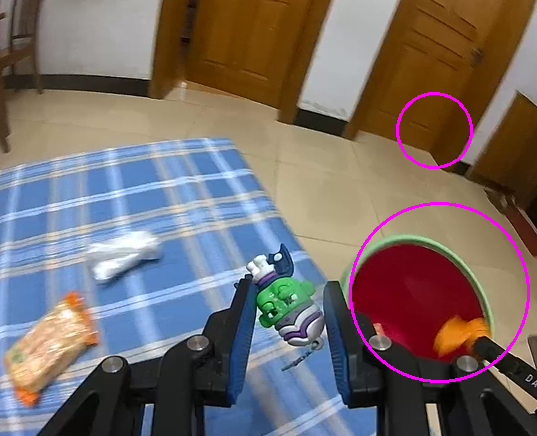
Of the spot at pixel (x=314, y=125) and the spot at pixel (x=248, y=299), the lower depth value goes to the spot at pixel (x=248, y=299).
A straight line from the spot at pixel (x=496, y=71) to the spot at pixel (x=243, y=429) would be 2.35m long.
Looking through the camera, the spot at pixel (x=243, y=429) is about 0.18m away.
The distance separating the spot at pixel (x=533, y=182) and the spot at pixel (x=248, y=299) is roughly 2.96m.
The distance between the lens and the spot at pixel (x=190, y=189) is 0.35m.
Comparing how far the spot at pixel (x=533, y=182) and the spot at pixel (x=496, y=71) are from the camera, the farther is the spot at pixel (x=533, y=182).
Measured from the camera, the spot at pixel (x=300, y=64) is 1.58m away.
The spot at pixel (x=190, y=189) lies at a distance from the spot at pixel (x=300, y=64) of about 1.54m.
